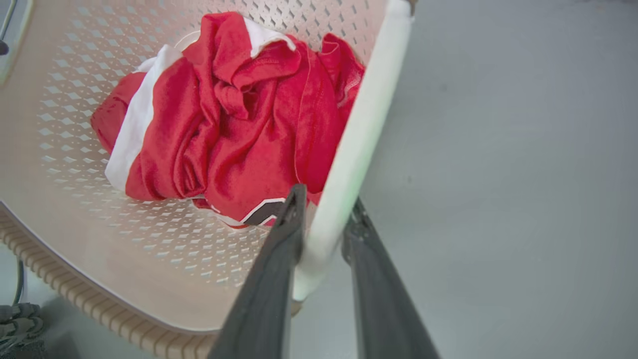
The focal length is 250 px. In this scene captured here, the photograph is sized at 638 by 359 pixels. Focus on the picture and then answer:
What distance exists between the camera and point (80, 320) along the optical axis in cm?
32.3

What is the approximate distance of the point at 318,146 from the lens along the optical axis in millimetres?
213

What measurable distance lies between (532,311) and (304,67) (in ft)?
1.008

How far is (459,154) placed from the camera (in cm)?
23.5

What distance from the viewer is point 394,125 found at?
0.249m

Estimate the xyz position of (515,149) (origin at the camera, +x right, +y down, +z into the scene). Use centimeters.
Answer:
(18.7, -2.6, 22.5)

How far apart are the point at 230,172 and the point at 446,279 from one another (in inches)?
8.91

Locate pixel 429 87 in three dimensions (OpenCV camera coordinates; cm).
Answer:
(11.3, -9.0, 24.3)

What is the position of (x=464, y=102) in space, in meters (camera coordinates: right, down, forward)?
(0.144, -0.072, 0.235)

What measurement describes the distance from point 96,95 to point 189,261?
0.224m

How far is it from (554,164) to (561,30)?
130mm

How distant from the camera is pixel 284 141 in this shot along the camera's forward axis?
20.9 cm

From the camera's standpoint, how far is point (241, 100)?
0.687ft

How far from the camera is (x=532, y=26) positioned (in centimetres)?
22.4

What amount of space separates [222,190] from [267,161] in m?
0.047

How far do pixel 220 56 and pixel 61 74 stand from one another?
171mm

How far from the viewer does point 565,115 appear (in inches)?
8.52

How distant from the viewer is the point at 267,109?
21.0 cm
